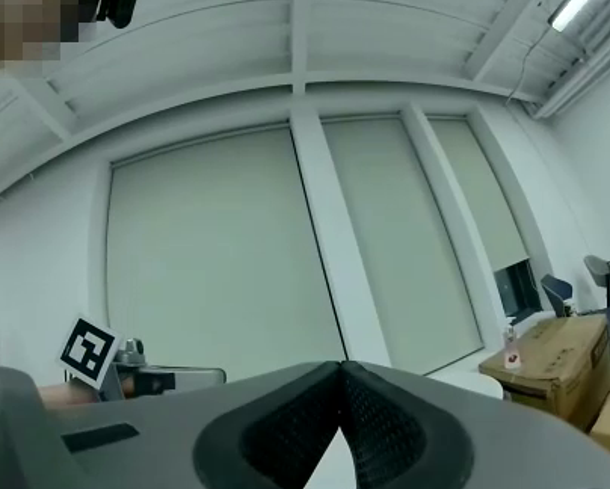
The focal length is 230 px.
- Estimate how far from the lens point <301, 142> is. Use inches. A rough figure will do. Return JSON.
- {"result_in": 63}
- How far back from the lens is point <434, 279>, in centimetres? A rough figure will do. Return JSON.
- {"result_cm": 149}
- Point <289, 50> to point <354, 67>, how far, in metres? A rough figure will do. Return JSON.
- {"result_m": 0.53}
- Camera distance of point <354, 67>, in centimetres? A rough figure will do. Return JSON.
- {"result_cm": 157}
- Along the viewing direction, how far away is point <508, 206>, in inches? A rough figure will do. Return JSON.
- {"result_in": 67}
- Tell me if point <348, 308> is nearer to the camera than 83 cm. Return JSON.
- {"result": false}
